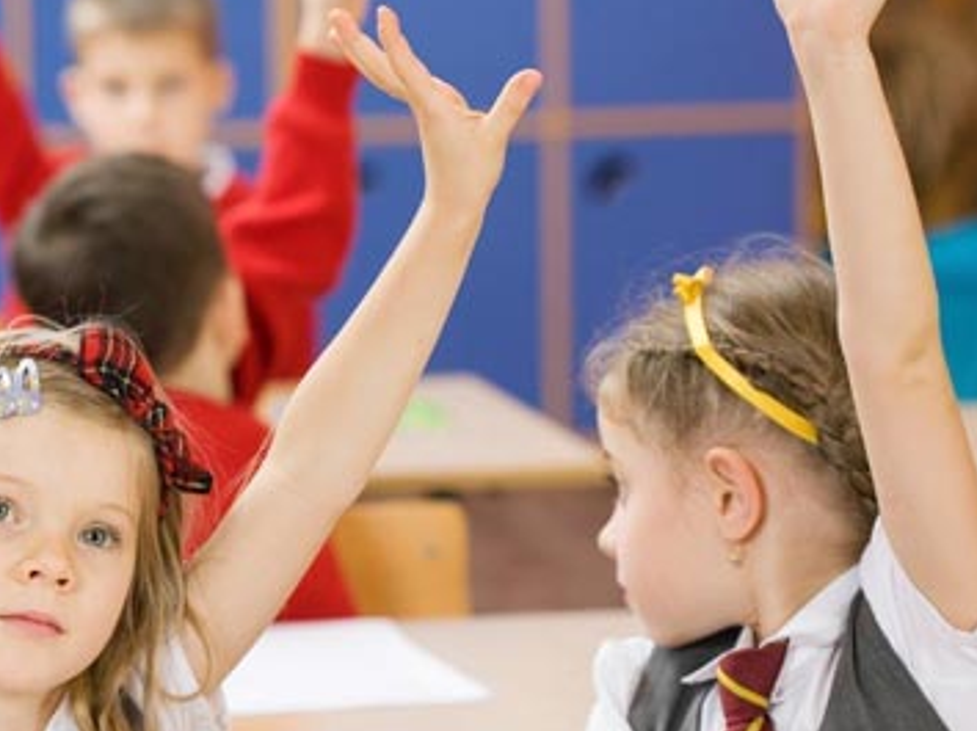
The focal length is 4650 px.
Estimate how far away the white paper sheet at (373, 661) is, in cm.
444.2
